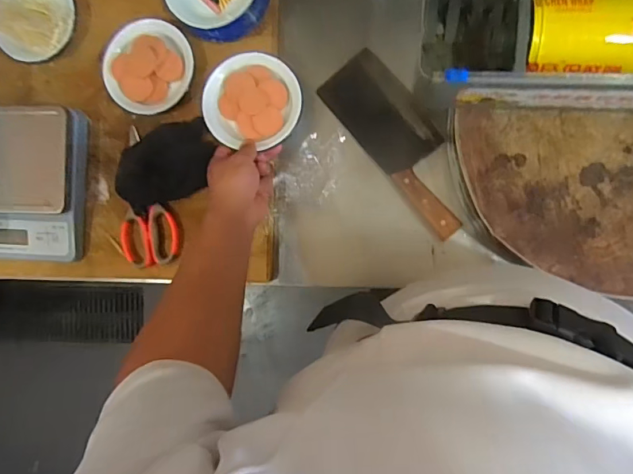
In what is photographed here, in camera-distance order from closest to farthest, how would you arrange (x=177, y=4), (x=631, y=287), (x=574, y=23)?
(x=574, y=23)
(x=631, y=287)
(x=177, y=4)

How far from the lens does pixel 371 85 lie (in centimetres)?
64.3

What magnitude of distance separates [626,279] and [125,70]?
718 millimetres

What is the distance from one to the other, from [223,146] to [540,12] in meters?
0.407

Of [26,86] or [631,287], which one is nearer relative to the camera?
[631,287]

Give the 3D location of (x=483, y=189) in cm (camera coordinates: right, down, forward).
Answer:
(20.3, -5.8, 54.6)

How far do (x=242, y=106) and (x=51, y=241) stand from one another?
0.351 m

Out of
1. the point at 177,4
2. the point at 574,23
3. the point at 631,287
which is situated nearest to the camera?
the point at 574,23

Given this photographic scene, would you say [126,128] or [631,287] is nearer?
[631,287]

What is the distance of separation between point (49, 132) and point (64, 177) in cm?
6.5

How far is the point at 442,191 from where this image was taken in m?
0.635

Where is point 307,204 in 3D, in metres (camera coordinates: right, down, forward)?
(-0.012, -0.048, 0.667)

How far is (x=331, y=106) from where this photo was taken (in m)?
0.663

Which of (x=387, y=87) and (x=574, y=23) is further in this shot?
(x=387, y=87)

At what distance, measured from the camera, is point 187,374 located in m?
0.367

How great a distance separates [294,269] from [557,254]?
13.86 inches

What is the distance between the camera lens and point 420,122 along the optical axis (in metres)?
0.631

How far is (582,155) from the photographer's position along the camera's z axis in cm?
52.1

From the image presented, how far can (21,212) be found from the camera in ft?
2.249

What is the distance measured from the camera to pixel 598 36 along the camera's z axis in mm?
433

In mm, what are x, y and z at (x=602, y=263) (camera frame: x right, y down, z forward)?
(336, 32, 520)

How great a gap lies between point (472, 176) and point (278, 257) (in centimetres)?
29.5

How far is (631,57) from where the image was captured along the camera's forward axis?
17.03 inches
